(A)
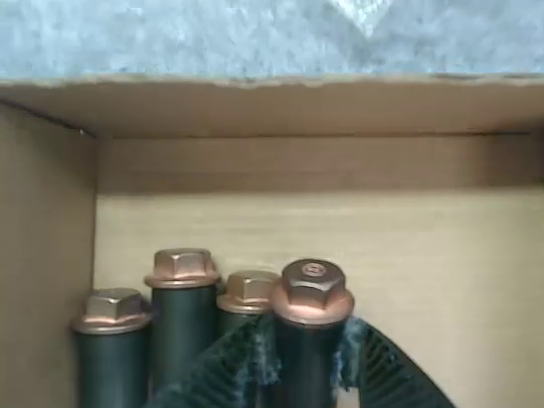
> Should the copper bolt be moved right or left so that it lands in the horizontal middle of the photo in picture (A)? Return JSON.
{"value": "right"}
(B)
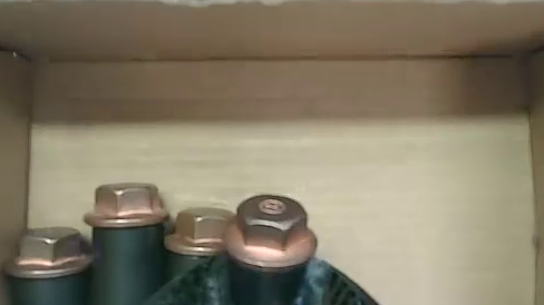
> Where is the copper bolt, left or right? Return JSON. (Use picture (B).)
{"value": "left"}
